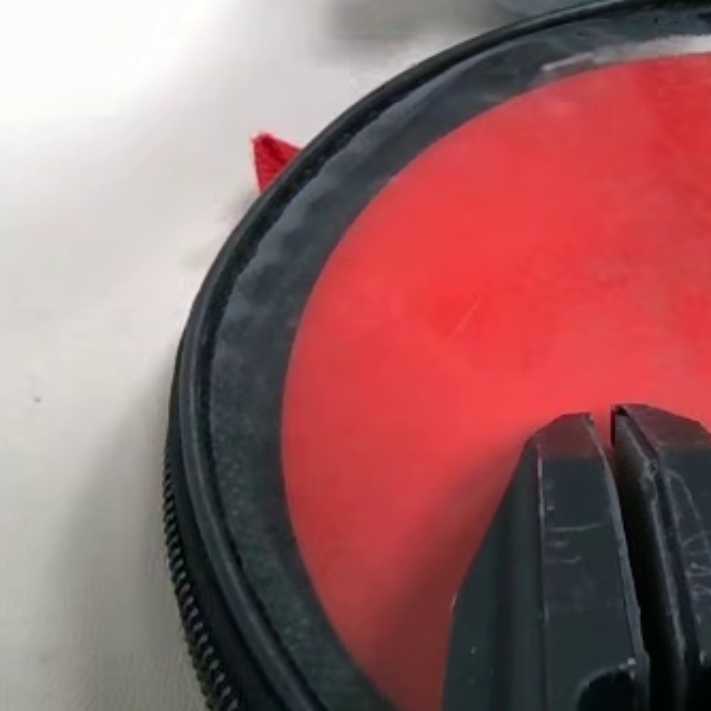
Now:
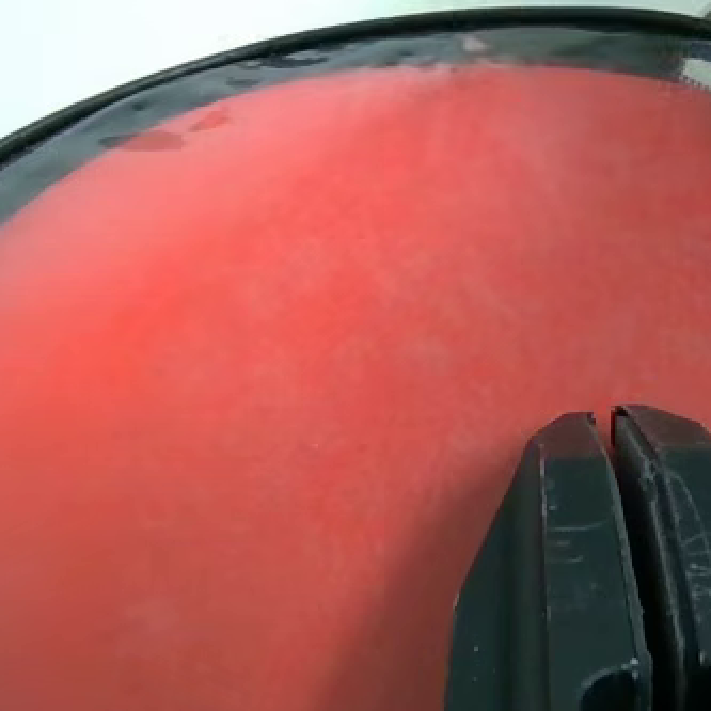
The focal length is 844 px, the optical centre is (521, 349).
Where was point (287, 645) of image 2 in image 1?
hidden
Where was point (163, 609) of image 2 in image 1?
hidden
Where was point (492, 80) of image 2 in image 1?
out of view
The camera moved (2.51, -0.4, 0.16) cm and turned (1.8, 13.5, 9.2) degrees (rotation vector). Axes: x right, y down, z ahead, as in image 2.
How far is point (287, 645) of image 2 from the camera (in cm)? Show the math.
Same point in image 1: hidden, so can't triangulate
Depth ≈ 9.5 cm
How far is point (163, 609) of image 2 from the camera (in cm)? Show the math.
Same point in image 1: hidden, so can't triangulate
Depth ≈ 9.7 cm
